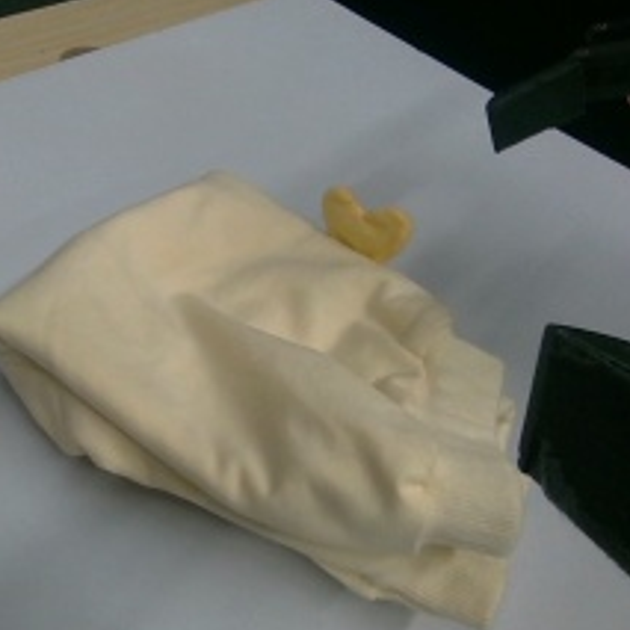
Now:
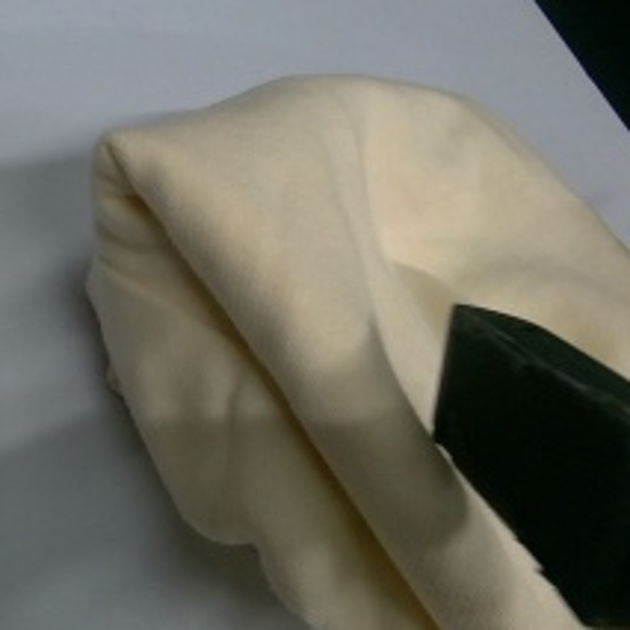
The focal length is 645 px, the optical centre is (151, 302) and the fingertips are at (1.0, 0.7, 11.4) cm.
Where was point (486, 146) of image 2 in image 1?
[221, 205]
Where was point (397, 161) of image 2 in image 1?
[158, 242]
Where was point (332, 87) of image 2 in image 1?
[95, 231]
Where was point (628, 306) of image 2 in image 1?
[313, 266]
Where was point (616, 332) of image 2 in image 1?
[306, 283]
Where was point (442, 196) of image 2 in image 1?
[196, 247]
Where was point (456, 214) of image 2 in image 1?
[210, 252]
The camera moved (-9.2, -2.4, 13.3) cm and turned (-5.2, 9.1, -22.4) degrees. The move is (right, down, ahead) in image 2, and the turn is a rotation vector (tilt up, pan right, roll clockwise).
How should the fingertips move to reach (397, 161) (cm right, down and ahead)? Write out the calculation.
Match in image 1: (158, 242)
Lens distortion: small
With the camera's turn undone = (158, 242) rotated by (5.2, -9.1, 22.4) degrees = (91, 170)
Shift in x = 91 - 397 = -306 px
Pixels from centre = 91 - 151 = -60 px
Depth = (focal length * move right - pixels from centre * move ahead) / shift = (645 * (-9.2) - (-60) * 13.3) / (-306) = (-5934 - (-798)) / (-306) = -5136 / (-306) = 16.8 cm
Right of the camera = (x - centre x) * depth / focal length = (397 - 151) * 16.8 / 645 = 6.4 cm
Down from the camera = (y - centre y) * depth / focal length = (161 - 302) * 16.8 / 645 = -3.7 cm
Offset = (right, down, depth) - fingertips = (6.4, -3.7, 16.8) - (1.0, 0.7, 11.4) = (5.4, -4.4, 5.4) cm
Between the fingers? no
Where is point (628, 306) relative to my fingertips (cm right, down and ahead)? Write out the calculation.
Match in image 1: (313, 266)
Lens distortion: small
With the camera's turn undone = (313, 266) rotated by (5.2, -9.1, 22.4) degrees = (223, 254)
Shift in x = 223 - 628 = -405 px
Pixels from centre = 223 - 151 = 72 px
Depth = (focal length * move right - pixels from centre * move ahead) / shift = (645 * (-9.2) - 72 * 13.3) / (-405) = (-5934 - 957.6) / (-405) = -6891.6 / (-405) = 17.0 cm
Right of the camera = (x - centre x) * depth / focal length = (628 - 151) * 17.0 / 645 = 12.6 cm
Down from the camera = (y - centre y) * depth / focal length = (306 - 302) * 17.0 / 645 = 0.1 cm
Offset = (right, down, depth) - fingertips = (12.6, 0.1, 17.0) - (1.0, 0.7, 11.4) = (11.6, -0.6, 5.6) cm
Between the fingers? no
